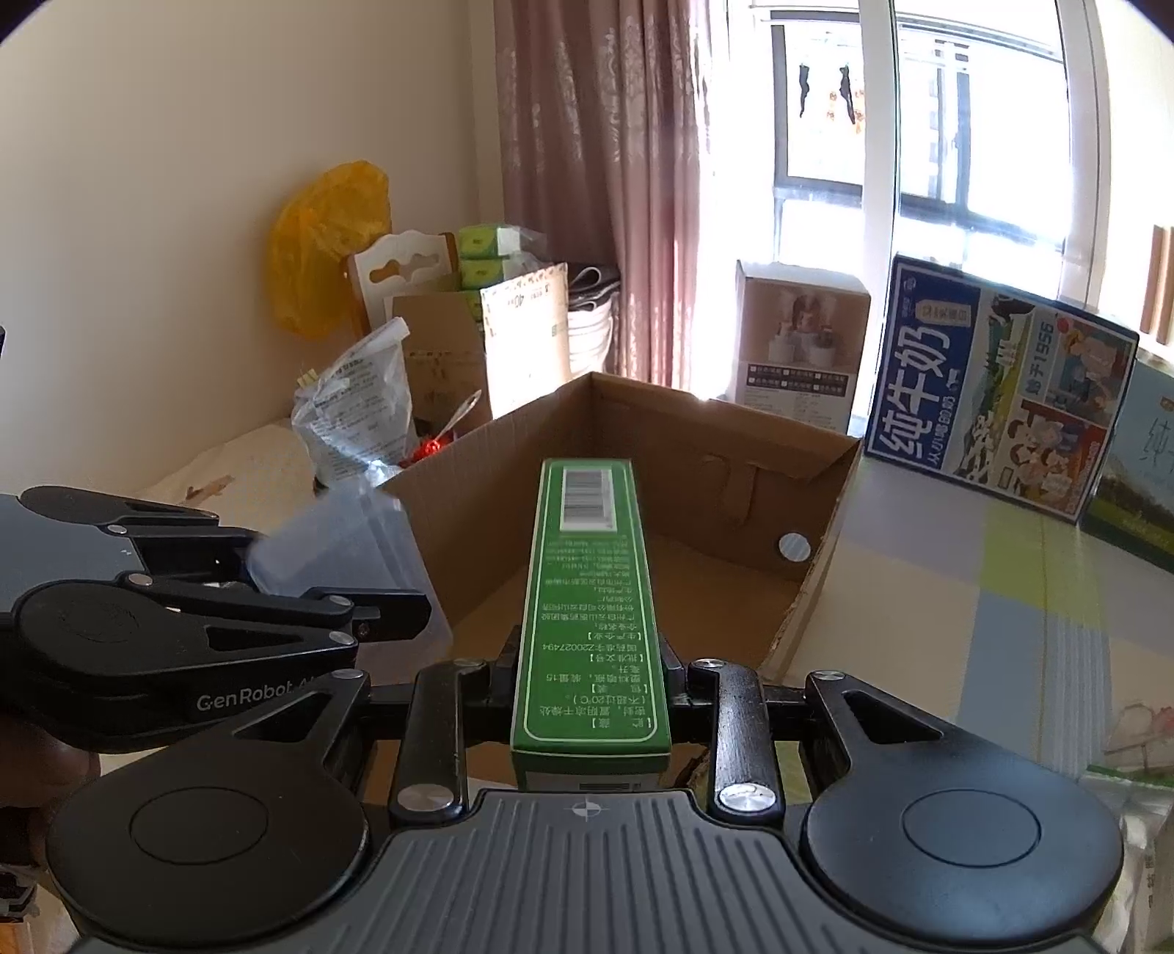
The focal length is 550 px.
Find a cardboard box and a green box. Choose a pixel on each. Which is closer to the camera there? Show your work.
Cardboard box: at (800, 319), depth ≈ 49.1 cm
Green box: at (588, 704), depth ≈ 9.2 cm
Compare the depths: 9.2 < 49.1
Closer: green box
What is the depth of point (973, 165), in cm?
138.4
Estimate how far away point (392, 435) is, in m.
1.049
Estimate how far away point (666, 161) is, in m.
1.297
